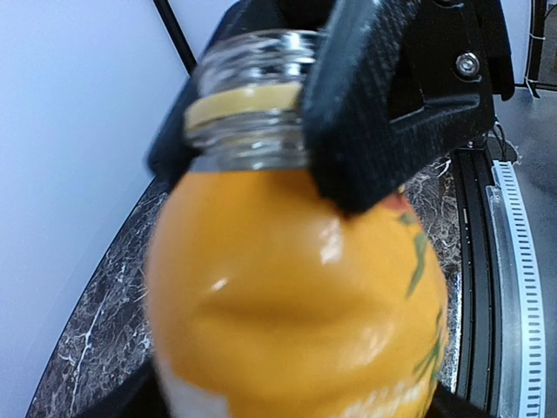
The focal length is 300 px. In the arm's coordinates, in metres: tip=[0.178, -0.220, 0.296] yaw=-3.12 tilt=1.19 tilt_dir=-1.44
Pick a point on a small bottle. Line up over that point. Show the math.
Small bottle: at (291, 308)
Where the gripper would land: (278, 368)
Error right in the picture ~ 0.020 m
Error up in the picture ~ -0.007 m (measured parallel to the ground, though from here the point appears above the landing spot)
Picture right, in the arm's axes = (cos(yaw), sin(yaw)) = (cos(-3.12), sin(-3.12)) = (-1.000, -0.022)
Picture up, in the arm's axes = (-sin(yaw), cos(yaw)) = (0.022, -1.000)
Move = error right * picture right + error up * picture up = 0.020 * (-1.000, -0.022) + (-0.007) * (0.022, -1.000) = (-0.020, 0.007) m
Goal = tip + move = (0.178, -0.220) + (-0.020, 0.007) = (0.158, -0.213) m
Length of the move = sqrt((-0.020)**2 + 0.007**2) = 0.021 m
Already lined up (within 0.02 m)? 0.021 >= 0.02, so no
